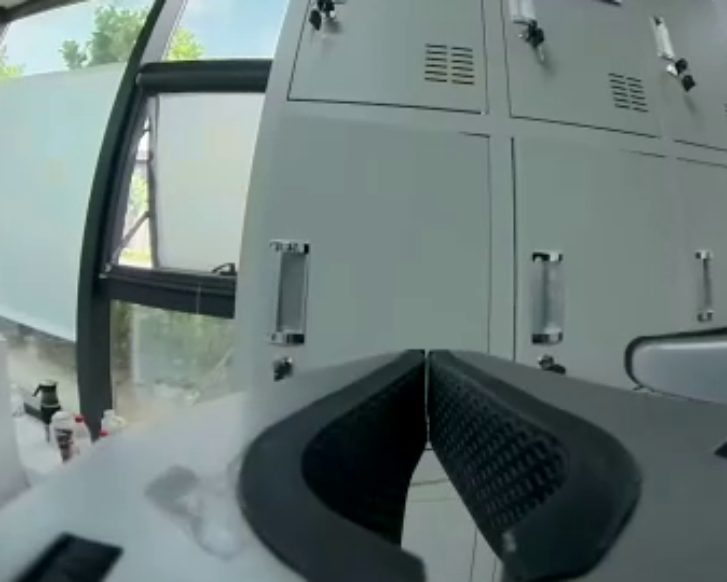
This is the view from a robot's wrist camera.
What's the z-distance of the spot at <344, 350> from the camera in mm?
365 millimetres
Quick one: depth of the spot at <279, 115> in mm?
359 millimetres
Q: distance between the spot at <309, 78> and the spot at <344, 350> in mm?
331 millimetres
Has the spot at <309, 78> got more than 100 millimetres of space between it and the camera?
Yes
Say the depth of the spot at <324, 100>. Use mm.
355 millimetres
Between the spot at <290, 29> and the spot at <253, 108>, which is nearer the lens?
The spot at <290, 29>
